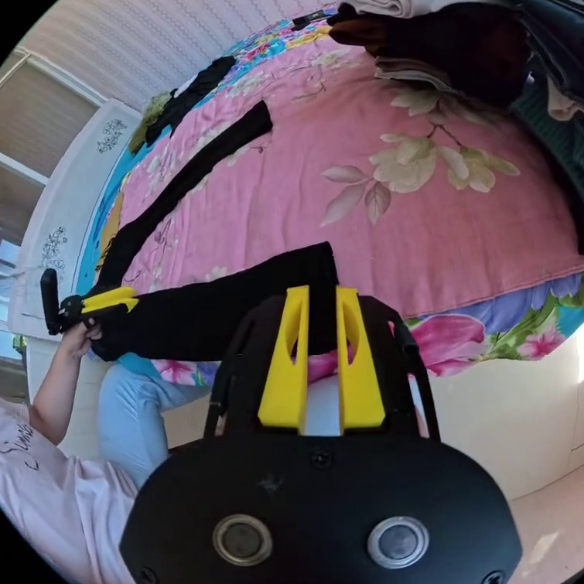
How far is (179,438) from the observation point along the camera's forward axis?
3.892ft

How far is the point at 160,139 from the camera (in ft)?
2.530

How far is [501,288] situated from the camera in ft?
0.441

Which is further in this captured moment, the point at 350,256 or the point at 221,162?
the point at 221,162

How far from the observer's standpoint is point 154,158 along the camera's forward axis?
685 millimetres

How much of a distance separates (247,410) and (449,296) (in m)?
0.194

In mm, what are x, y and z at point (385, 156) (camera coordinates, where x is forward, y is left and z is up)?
(217, -109, 166)

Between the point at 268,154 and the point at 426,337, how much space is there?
0.345m

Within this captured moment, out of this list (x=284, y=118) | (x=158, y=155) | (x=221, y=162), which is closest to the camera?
(x=284, y=118)

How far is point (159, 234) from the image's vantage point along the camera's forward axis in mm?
466

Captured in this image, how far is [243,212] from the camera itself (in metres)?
0.311

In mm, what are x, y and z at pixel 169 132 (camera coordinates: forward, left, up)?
(734, 573, 689)

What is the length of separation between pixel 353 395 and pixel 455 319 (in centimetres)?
17.2

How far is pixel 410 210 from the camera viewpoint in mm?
193

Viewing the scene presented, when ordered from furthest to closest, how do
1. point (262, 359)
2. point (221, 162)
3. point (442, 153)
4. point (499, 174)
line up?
point (221, 162) > point (442, 153) > point (499, 174) > point (262, 359)

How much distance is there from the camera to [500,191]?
0.452 ft

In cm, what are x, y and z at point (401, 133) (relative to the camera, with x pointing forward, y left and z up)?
(21.1, -13.4, 20.6)

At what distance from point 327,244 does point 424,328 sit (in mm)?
134

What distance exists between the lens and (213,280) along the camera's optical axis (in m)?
0.311

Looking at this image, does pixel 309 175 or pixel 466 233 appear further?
pixel 309 175

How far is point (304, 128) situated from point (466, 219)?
0.279 m

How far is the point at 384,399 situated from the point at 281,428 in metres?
0.033

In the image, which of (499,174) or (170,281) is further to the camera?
(170,281)
